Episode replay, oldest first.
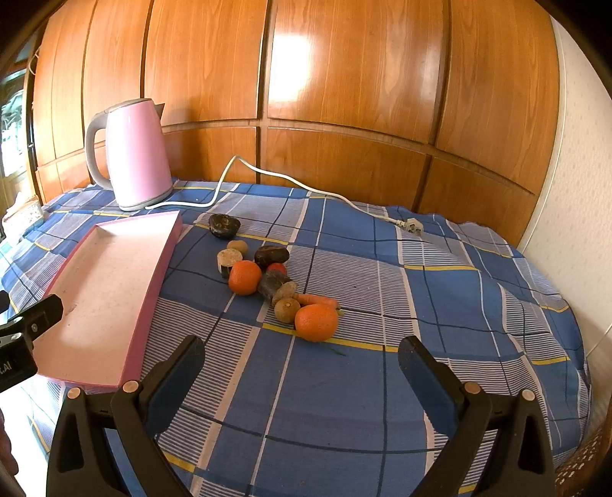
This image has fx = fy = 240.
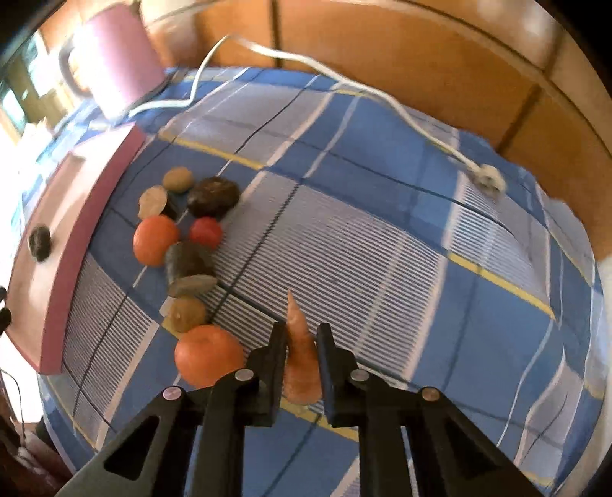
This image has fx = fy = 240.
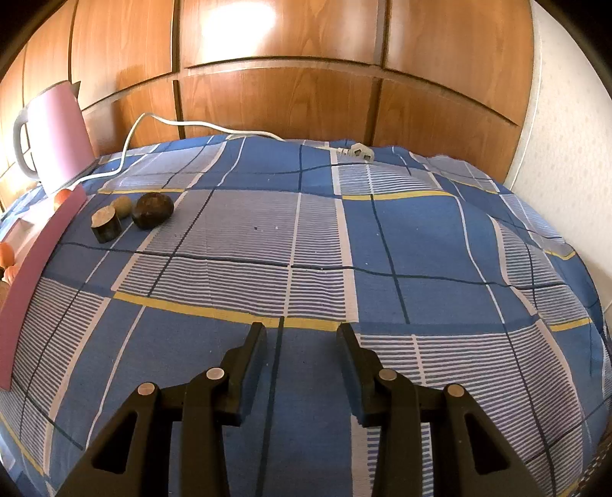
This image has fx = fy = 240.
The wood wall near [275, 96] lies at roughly 13.6 inches from the camera.
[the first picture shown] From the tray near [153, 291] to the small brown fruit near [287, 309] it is 5.7 inches.
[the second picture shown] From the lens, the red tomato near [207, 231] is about 6.0 inches away.
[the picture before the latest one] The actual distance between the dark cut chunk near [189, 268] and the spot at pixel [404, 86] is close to 13.8 inches.
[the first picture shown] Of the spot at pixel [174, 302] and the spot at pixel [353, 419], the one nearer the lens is the spot at pixel [353, 419].
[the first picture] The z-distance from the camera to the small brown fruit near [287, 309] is 8.8 inches.
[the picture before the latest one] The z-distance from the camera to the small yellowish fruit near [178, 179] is 6.8 inches.
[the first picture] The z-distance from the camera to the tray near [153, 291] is 8.5 inches.
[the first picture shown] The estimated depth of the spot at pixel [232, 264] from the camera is 10.6 inches.
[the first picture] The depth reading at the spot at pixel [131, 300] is 8.7 inches.
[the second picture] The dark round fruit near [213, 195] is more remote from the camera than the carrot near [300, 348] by 1.7 inches.
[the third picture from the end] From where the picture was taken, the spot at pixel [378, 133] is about 16.8 inches away.
